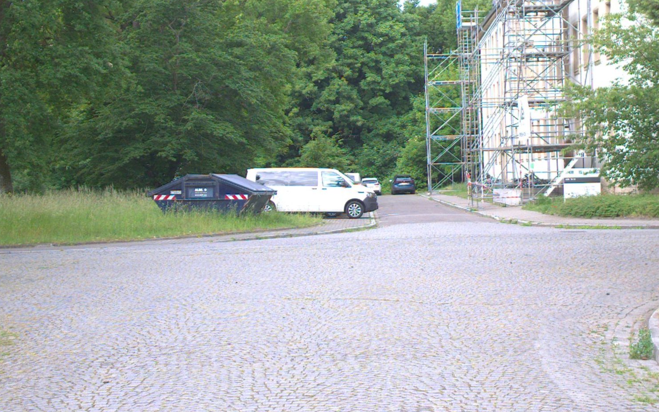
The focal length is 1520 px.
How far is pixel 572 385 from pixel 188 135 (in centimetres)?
6322

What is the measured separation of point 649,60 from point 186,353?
119 ft

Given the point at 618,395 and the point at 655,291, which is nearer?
the point at 618,395

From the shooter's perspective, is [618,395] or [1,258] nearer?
[618,395]

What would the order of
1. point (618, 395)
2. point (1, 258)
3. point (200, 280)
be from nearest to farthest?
point (618, 395)
point (200, 280)
point (1, 258)

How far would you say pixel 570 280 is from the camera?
21.6 meters

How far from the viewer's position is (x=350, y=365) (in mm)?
12776

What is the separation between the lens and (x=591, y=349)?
13690 millimetres

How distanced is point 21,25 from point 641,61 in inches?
926

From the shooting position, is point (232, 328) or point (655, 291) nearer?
point (232, 328)

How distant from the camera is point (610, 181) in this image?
51.5 meters

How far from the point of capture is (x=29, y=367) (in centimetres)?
1377

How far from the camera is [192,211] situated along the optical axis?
45.2 meters

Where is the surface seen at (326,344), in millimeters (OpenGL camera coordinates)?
(-32, -1297, -14276)

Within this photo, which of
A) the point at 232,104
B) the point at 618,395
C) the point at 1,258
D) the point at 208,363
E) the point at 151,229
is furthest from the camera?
the point at 232,104

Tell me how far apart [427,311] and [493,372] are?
203 inches

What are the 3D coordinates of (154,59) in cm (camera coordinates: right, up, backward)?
(-826, 689, -7189)

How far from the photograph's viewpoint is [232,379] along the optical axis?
12149 mm

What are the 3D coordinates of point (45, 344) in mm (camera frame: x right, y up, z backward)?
(-2900, -1402, -15556)

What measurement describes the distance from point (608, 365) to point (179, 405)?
3.77 meters

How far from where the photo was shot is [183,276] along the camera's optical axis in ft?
82.8

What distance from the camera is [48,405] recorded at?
1121 cm

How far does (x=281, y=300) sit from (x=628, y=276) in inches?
234
